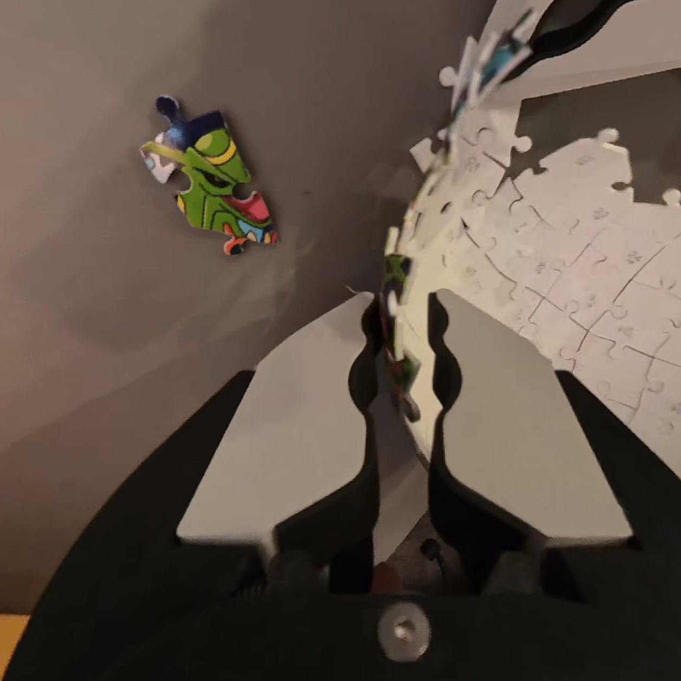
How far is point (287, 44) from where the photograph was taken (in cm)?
12.2

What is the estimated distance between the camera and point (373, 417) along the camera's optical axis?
0.202 metres

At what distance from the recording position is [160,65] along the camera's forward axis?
11.7 cm

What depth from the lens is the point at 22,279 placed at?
13.1 cm

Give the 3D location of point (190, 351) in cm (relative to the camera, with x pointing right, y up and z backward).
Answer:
(-4.8, -0.3, -15.6)

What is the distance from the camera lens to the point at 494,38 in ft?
0.384

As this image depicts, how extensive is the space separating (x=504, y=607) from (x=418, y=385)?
78 mm

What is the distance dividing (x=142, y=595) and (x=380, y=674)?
3.3 cm

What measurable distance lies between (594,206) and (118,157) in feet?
0.485

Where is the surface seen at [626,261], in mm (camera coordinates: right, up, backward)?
(105, 29, -142)

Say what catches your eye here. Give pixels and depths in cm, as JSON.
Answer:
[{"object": "half-built puzzle ball", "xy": [617, 289], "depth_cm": 14.6}]

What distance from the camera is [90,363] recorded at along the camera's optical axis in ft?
0.485

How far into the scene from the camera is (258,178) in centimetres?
13.7

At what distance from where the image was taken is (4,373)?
14.1 centimetres
